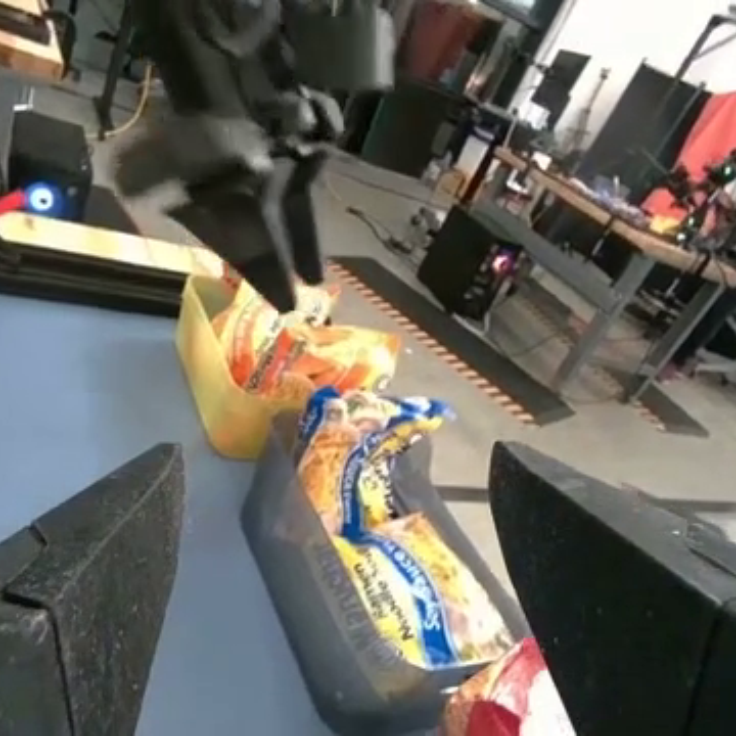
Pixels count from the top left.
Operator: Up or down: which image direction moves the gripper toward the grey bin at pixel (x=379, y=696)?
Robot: down
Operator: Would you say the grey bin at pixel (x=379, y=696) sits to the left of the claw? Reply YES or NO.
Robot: NO
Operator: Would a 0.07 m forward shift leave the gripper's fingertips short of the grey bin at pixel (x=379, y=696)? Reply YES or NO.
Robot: YES
